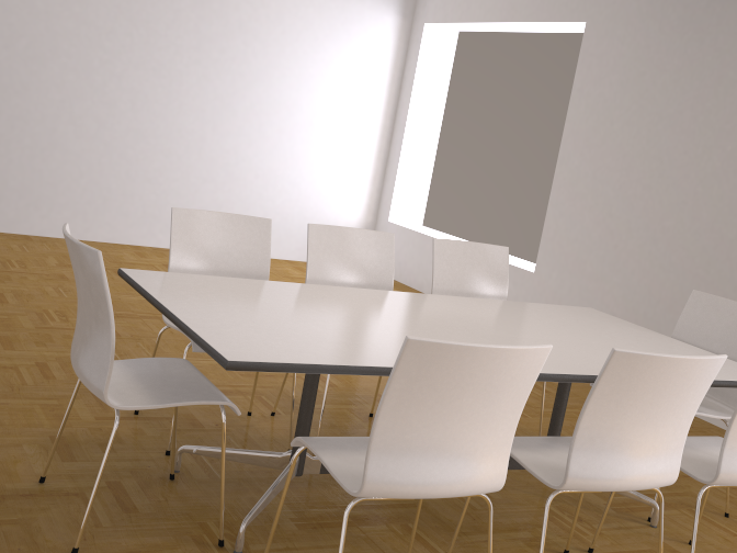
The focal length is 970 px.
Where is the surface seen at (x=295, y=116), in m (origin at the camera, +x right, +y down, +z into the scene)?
(-0.69, -1.50, 9.11)

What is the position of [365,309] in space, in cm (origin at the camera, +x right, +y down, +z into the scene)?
(-1, 13, 378)

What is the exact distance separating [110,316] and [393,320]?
3.85 ft

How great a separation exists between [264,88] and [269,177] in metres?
0.83

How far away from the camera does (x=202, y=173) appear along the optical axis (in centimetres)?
880

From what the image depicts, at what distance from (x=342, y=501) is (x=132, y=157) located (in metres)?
5.46

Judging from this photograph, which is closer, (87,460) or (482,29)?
(87,460)

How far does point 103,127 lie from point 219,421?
4.64 m

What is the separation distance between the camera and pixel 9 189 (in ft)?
26.4

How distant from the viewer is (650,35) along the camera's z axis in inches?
264

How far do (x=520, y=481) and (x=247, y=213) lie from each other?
531 centimetres

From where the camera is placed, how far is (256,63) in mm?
8809

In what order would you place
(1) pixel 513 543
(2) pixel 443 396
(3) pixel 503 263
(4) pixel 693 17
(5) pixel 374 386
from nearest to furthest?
1. (2) pixel 443 396
2. (1) pixel 513 543
3. (3) pixel 503 263
4. (5) pixel 374 386
5. (4) pixel 693 17

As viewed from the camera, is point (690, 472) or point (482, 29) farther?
point (482, 29)

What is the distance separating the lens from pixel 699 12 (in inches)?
250

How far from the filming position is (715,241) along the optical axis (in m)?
6.10

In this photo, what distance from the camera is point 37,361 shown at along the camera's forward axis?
4.78 meters

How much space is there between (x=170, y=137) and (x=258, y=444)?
499 cm

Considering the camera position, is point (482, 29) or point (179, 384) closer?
point (179, 384)

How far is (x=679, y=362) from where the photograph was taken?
288 centimetres

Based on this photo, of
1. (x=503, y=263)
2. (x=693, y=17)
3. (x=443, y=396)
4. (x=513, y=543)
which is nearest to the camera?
(x=443, y=396)

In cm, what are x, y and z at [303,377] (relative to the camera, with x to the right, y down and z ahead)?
(-36, 56, 536)

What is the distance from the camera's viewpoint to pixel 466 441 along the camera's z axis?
2.68 metres
